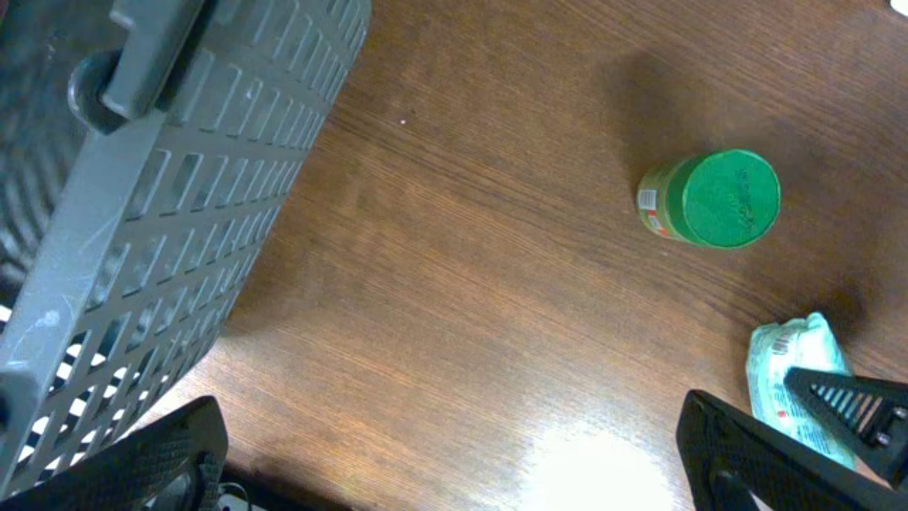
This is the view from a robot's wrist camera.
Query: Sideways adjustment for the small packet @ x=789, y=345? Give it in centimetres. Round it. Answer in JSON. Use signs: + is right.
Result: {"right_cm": 26}
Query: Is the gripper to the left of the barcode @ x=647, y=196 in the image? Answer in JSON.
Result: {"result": true}
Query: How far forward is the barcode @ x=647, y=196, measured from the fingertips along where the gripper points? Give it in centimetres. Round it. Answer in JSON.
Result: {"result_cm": 27}
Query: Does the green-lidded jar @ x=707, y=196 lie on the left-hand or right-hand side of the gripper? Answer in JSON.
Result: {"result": "right"}
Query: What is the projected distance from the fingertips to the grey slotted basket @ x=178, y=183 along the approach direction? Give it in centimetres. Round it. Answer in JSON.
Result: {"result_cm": 11}
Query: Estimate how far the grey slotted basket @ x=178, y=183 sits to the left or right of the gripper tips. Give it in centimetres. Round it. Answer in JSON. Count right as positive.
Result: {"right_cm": -11}
